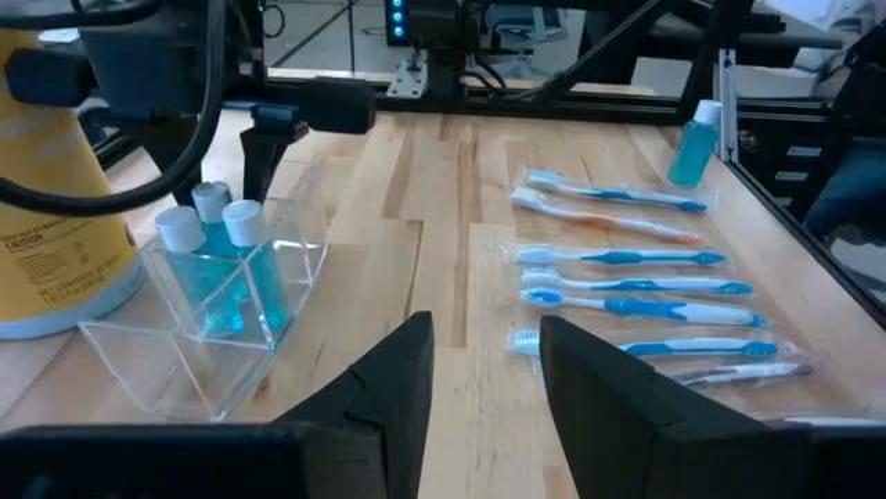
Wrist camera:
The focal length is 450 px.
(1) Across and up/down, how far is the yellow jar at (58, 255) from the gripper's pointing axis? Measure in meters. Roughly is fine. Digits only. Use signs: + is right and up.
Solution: (-0.26, -0.04)
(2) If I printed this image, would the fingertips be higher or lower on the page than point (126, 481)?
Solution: higher
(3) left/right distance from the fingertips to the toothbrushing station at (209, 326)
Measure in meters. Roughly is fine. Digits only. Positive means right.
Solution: -0.17
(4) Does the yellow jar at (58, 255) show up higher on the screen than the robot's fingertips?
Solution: yes
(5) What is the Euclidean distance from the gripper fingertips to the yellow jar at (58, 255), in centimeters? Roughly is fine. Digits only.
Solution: 32
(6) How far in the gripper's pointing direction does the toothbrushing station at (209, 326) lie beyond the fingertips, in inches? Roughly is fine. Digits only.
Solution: 7
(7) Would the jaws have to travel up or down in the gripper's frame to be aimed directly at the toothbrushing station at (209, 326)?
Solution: down
